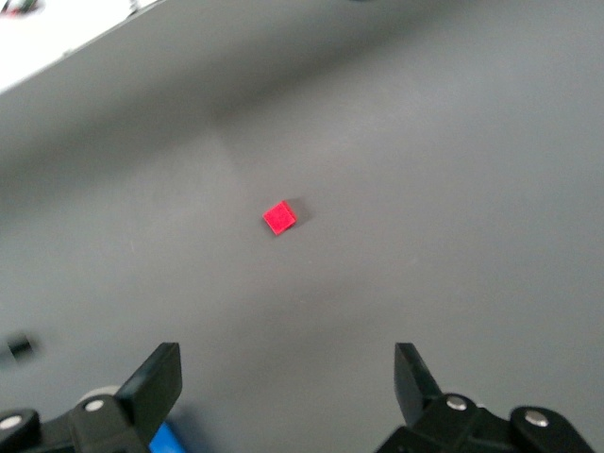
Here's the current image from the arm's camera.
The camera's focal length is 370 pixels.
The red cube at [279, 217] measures 4.5 cm across.
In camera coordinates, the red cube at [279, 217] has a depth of 57.1 cm.
